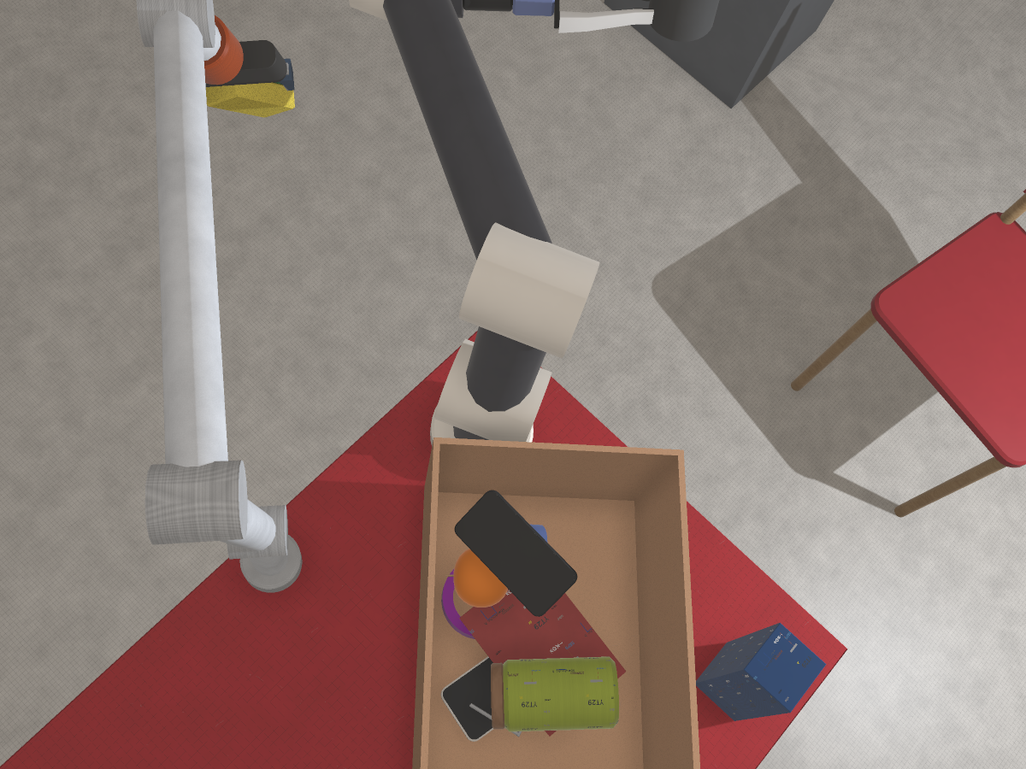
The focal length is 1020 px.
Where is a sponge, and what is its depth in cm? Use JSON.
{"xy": [251, 98], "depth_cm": 121.4}
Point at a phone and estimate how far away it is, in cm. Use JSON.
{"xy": [515, 553], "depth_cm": 120.8}
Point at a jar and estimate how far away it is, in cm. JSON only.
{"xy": [555, 694], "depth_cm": 119.2}
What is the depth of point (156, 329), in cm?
232.8
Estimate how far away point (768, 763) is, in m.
2.161
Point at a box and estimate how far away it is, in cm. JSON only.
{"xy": [760, 674], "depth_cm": 116.6}
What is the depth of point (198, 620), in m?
1.292
